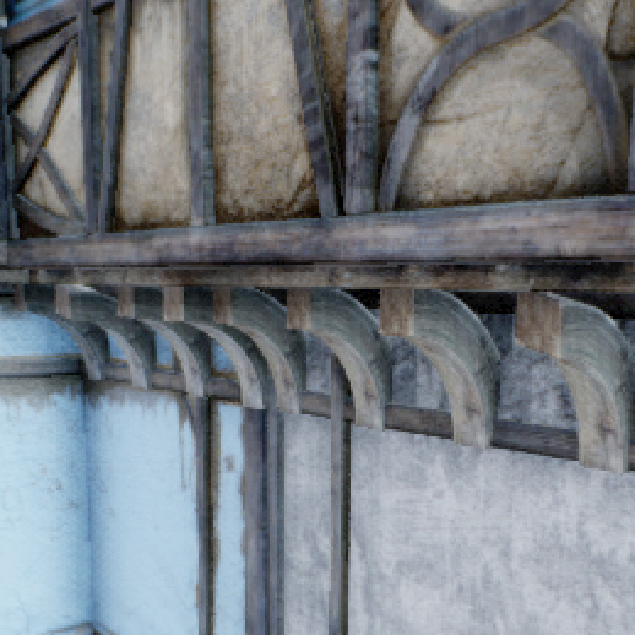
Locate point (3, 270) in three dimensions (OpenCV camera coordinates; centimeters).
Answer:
(-154, -19, 428)

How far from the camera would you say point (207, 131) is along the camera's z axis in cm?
288

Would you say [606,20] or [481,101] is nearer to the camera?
[606,20]

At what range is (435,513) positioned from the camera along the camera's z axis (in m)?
2.88

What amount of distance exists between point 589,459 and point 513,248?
84 centimetres

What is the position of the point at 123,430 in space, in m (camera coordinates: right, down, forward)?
(-1.10, 0.68, 4.67)

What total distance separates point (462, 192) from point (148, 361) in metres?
2.67

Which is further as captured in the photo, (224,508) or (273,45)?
(224,508)

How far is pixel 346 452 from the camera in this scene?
3.22 meters

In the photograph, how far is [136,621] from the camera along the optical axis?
4639 millimetres

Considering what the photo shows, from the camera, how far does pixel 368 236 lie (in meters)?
2.25

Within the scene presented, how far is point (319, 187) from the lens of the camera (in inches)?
96.0

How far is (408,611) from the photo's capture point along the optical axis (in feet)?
9.77

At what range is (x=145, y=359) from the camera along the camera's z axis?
4.34 meters

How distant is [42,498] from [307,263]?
3.17 meters

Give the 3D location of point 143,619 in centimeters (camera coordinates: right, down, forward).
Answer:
(-102, 180, 457)

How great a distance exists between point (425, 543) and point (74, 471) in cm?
282

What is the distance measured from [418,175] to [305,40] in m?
0.60

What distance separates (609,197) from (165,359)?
302cm

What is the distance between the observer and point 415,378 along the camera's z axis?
2964 millimetres

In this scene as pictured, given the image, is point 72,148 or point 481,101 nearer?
point 481,101

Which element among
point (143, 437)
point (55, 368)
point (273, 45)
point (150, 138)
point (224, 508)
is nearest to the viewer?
point (273, 45)

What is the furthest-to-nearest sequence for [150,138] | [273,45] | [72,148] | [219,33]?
[72,148] → [150,138] → [219,33] → [273,45]
